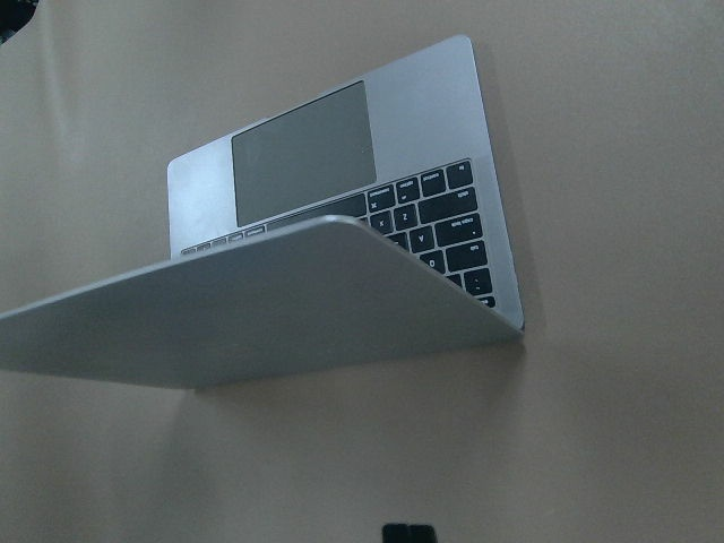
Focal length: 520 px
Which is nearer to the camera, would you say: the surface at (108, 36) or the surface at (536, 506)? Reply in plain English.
Looks like the surface at (536, 506).
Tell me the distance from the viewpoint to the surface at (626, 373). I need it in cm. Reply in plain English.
Depth: 29.6 centimeters.
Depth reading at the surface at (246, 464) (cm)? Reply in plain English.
Roughly 42.0 centimeters from the viewpoint.
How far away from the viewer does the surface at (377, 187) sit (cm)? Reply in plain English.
Looks like 38.1 centimeters.
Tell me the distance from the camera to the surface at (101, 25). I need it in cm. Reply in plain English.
Its depth is about 60.5 centimeters.
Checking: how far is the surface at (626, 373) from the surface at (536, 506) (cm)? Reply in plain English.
Best guess: 9.4 centimeters.
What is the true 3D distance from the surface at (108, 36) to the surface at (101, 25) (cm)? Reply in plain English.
They're about 2.5 centimeters apart.
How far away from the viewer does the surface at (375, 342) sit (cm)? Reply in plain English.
Roughly 30.9 centimeters from the viewpoint.
